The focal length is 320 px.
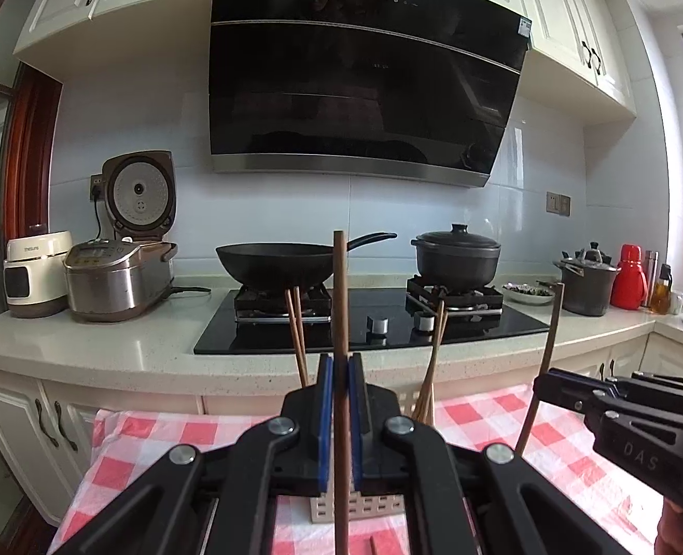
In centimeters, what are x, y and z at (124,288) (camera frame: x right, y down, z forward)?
(-50.0, 2.1, 61.7)

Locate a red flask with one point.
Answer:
(629,276)

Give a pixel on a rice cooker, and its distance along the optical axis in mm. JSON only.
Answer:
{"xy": [120, 276], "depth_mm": 602}

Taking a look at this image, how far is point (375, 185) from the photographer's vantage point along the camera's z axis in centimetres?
104.9

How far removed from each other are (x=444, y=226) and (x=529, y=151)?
564mm

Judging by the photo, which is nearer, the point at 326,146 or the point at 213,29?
the point at 213,29

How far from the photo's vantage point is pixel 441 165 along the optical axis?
958mm

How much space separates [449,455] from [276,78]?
88.4cm

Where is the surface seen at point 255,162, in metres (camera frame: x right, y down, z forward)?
(-0.249, -0.338, 0.872)

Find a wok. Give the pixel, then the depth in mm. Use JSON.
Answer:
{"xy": [280, 261], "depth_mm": 629}

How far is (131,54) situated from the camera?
2.480 ft

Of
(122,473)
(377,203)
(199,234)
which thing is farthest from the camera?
(377,203)

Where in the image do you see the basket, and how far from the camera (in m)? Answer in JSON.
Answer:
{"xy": [368, 507], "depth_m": 0.287}

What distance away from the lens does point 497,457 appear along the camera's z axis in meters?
0.06

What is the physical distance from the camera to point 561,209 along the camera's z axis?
3.985ft

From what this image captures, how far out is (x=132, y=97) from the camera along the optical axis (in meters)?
0.82

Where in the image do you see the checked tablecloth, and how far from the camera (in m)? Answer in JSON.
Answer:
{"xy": [133, 447], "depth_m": 0.362}

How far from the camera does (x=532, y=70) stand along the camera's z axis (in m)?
0.82

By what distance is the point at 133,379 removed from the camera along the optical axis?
0.42m

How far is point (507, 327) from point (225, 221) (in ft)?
2.88

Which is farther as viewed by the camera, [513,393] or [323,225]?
[323,225]

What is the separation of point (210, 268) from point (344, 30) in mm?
829

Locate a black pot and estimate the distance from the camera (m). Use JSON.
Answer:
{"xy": [457, 255], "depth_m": 0.736}
